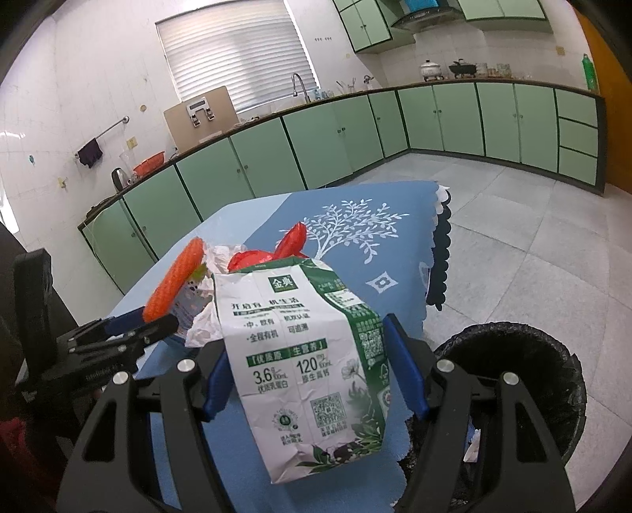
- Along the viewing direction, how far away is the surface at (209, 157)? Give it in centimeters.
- Around 147.6 centimeters.
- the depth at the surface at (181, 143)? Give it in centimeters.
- I'd estimate 149.1 centimeters.
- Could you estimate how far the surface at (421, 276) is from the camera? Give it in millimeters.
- 243 millimeters, roughly.
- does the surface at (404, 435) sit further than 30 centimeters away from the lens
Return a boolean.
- false
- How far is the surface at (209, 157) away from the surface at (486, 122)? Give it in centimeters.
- 219.5 centimeters or so.
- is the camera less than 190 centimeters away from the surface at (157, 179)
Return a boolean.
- true
